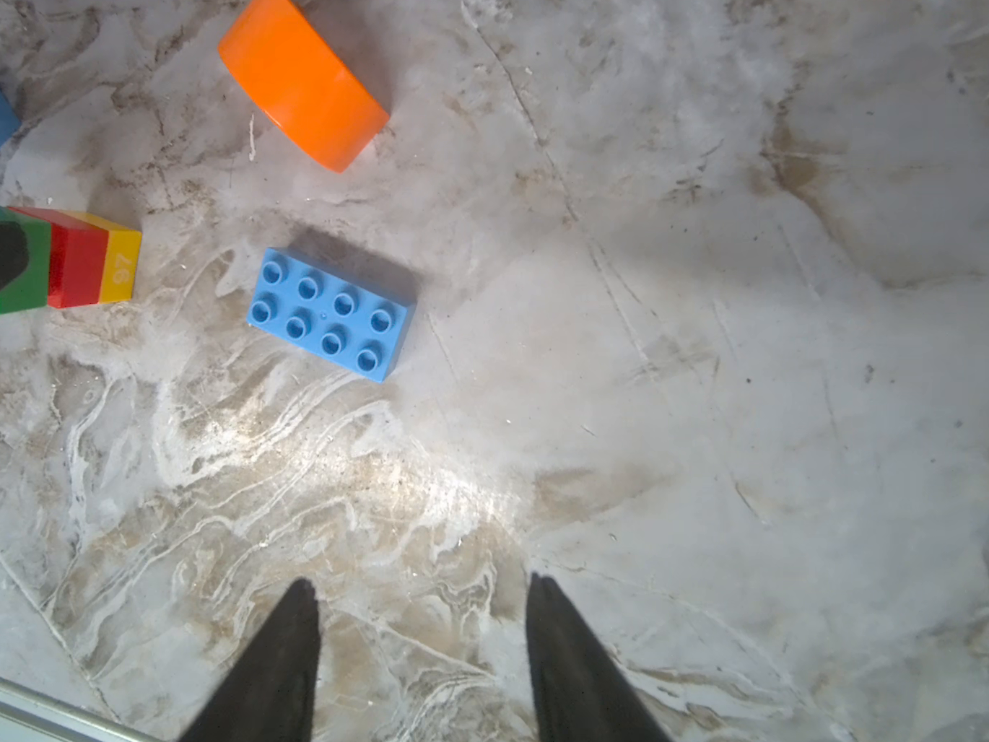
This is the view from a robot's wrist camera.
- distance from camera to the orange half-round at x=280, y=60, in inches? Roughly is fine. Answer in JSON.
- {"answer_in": 7}
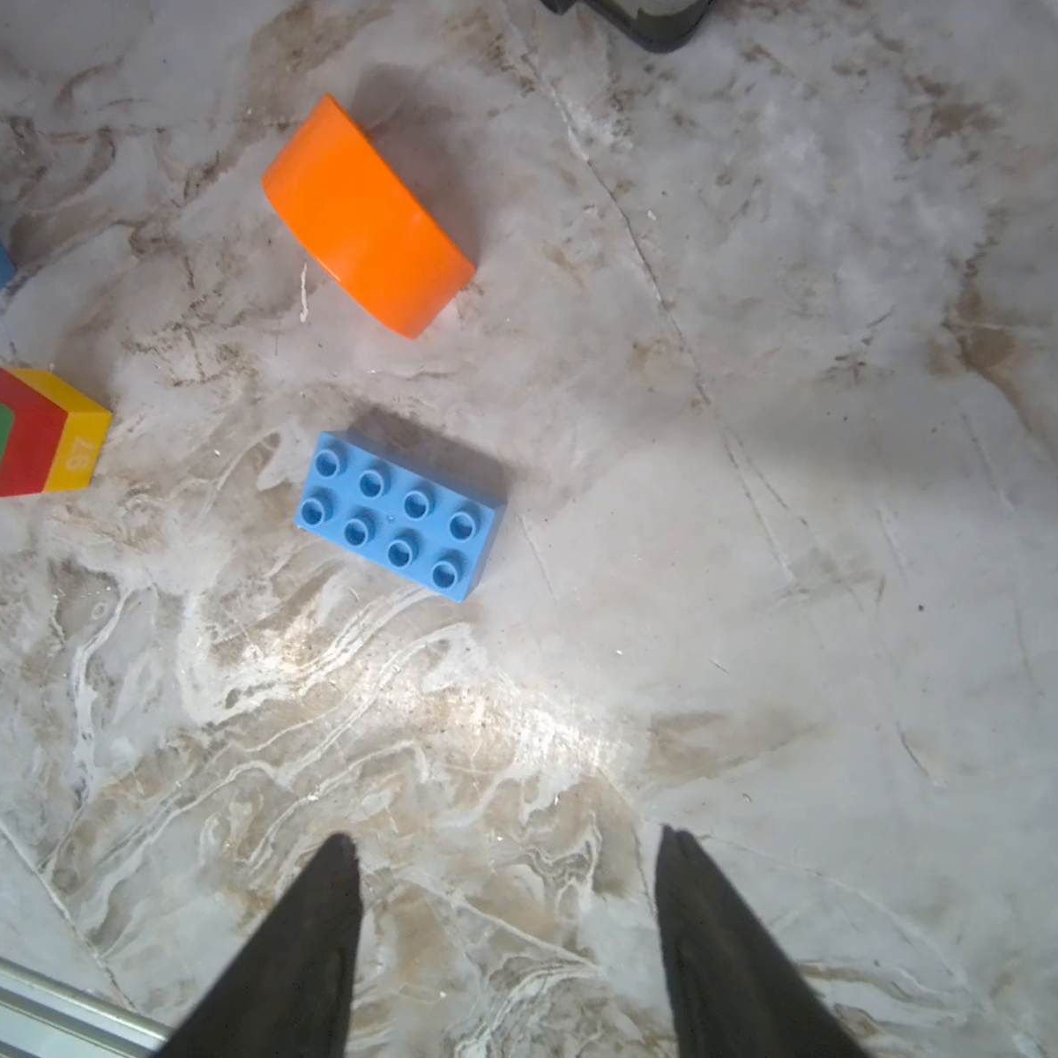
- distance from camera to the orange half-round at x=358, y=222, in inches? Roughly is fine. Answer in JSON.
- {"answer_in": 7}
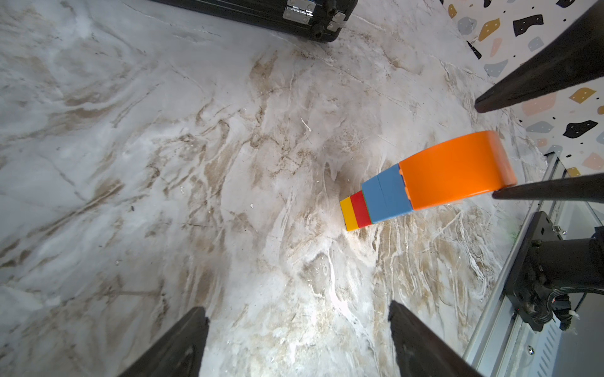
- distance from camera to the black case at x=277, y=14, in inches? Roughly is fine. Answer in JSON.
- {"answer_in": 9}
